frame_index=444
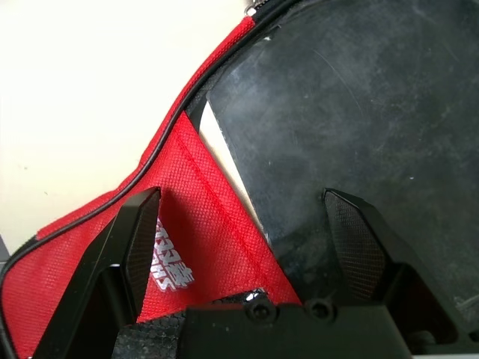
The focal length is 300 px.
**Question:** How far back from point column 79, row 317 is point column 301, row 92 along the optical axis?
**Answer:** It's 0.082 m farther away.

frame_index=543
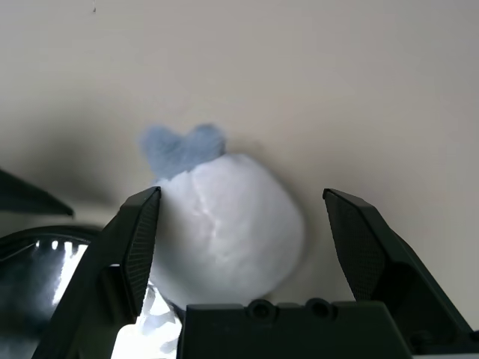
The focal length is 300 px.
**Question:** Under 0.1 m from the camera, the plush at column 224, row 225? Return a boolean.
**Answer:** False

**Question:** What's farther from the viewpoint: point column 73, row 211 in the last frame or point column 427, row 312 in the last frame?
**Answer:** Point column 73, row 211 in the last frame sits farther back.

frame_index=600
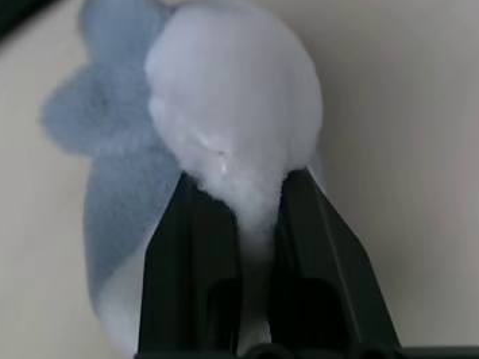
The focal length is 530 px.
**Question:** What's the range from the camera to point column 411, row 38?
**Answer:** It's about 0.191 m away.

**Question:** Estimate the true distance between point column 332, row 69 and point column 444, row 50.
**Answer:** Roughly 0.042 m.

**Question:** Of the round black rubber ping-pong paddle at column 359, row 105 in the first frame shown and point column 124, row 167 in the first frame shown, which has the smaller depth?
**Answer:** The round black rubber ping-pong paddle at column 359, row 105 in the first frame shown is nearer the lens.

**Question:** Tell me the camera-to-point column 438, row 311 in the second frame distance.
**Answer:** 0.072 m or so.

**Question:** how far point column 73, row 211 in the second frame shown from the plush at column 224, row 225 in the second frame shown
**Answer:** Straight line: 0.130 m.

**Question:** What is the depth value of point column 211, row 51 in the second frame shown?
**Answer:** Roughly 0.232 m.

